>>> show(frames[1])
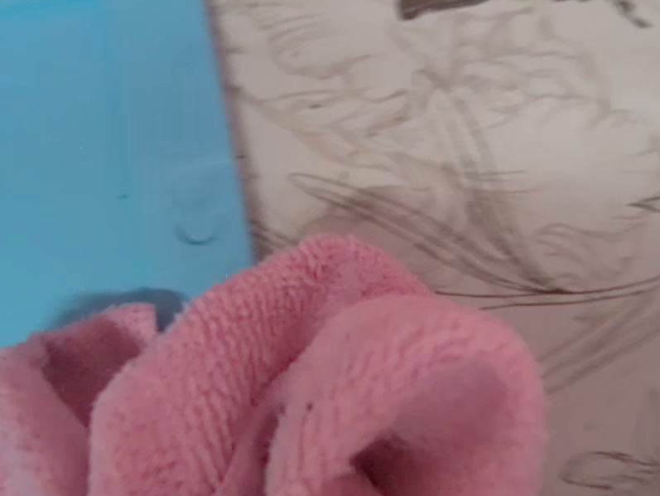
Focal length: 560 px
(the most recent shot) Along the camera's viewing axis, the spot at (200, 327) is 0.091 metres out.
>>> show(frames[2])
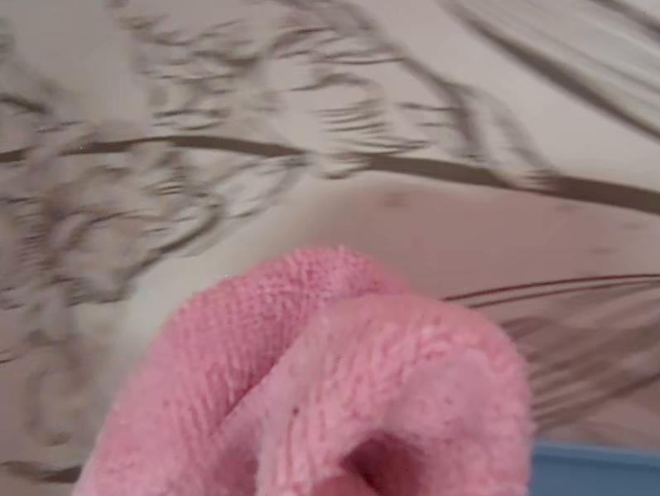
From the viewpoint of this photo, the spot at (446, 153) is 0.152 metres away.
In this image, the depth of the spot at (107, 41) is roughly 0.201 metres.
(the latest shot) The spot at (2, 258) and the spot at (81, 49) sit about 0.071 metres from each other.
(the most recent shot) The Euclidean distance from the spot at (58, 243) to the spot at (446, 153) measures 0.122 metres.
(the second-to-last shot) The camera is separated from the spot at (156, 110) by 0.146 metres.
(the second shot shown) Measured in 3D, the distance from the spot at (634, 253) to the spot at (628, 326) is 0.017 metres.
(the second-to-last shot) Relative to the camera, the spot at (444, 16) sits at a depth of 0.152 metres.
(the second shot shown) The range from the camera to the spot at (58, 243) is 0.183 metres.
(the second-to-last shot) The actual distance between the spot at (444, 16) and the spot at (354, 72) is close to 0.029 metres.
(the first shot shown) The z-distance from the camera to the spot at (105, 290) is 0.135 metres.
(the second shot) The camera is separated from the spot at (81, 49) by 0.204 metres.
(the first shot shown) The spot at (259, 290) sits 0.094 metres from the camera.
